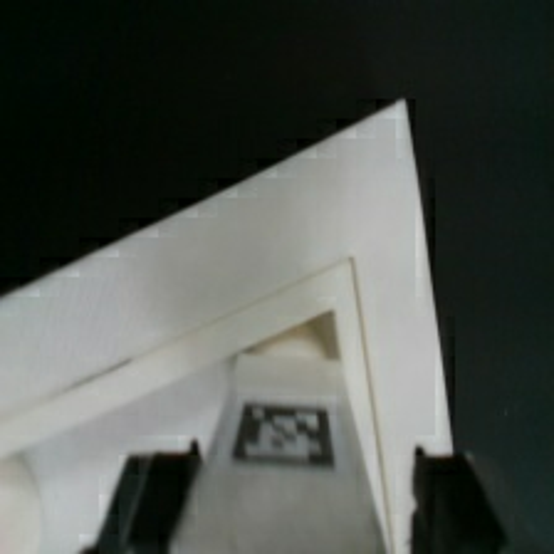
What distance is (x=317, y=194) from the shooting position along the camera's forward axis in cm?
11.3

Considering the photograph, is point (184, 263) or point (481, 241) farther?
point (481, 241)

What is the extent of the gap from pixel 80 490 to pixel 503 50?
178mm

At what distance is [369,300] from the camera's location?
11.5 cm

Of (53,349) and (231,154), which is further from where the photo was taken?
(231,154)

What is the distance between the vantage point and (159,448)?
14.8 cm

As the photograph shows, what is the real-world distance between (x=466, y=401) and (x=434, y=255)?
1.31 inches

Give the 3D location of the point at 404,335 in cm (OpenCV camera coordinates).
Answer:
(3.6, 1.0, 11.5)

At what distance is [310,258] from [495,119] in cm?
7.5

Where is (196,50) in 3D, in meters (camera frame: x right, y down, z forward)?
(-0.030, -0.044, 0.138)

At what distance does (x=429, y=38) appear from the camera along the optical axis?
135 mm

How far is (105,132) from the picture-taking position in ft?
0.461

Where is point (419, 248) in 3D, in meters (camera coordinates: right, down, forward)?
(0.040, -0.004, 0.113)

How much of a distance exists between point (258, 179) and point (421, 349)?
0.182 ft

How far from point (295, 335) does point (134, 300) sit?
0.049m

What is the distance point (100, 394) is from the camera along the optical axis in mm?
120

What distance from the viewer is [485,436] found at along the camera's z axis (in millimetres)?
146

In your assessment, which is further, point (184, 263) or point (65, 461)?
point (65, 461)

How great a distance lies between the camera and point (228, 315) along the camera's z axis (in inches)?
4.60

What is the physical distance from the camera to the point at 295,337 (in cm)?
12.1

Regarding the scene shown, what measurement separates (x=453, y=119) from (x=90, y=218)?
0.431ft
